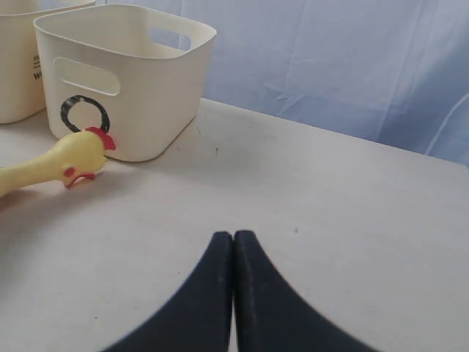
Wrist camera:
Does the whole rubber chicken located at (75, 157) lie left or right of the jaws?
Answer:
Left
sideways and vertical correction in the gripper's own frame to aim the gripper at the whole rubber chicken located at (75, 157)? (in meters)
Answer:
0.162 meters left; 0.057 meters down
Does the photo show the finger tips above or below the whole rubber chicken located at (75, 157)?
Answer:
Below
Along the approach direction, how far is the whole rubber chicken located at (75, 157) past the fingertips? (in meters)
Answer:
About 0.258 meters
